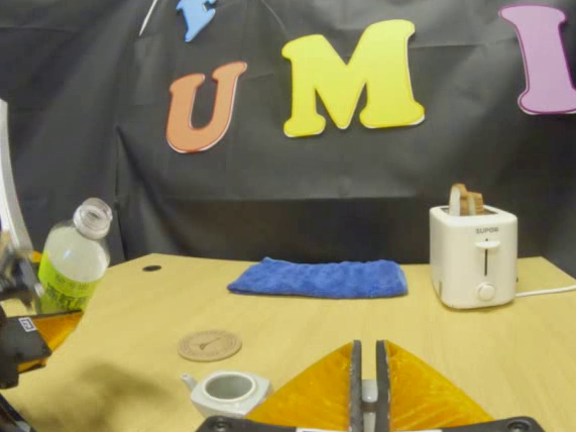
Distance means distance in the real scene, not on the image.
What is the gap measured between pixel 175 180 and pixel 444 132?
0.780 m

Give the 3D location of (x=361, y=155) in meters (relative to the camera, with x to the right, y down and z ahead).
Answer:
(0.163, -0.154, 0.699)

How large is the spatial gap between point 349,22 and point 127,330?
90.0cm

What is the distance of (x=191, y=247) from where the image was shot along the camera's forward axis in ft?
3.169

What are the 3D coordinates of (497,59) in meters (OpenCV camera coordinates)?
(0.411, -0.376, 0.483)

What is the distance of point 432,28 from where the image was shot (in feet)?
1.864

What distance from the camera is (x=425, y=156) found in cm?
61.9

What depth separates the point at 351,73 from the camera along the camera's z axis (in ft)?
2.275

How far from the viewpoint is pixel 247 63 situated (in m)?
0.850

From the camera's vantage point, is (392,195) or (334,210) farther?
(334,210)

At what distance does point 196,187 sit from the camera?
92.7cm

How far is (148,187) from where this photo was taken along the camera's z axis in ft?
3.376

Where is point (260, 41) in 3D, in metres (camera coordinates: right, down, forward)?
(-0.115, -0.575, 0.829)

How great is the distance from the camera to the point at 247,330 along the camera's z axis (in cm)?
45.1

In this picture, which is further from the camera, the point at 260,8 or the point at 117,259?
the point at 117,259

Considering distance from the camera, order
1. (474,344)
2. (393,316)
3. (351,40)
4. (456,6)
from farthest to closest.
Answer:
(351,40)
(456,6)
(393,316)
(474,344)

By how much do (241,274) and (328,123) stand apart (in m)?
0.454

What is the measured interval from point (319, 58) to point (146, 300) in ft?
2.460

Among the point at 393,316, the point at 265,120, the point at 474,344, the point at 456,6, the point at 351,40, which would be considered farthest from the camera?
the point at 265,120

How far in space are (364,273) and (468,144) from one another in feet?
1.215

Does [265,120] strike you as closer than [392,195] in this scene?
No

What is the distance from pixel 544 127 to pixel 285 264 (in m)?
0.652

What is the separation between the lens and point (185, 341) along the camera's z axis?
40.6cm
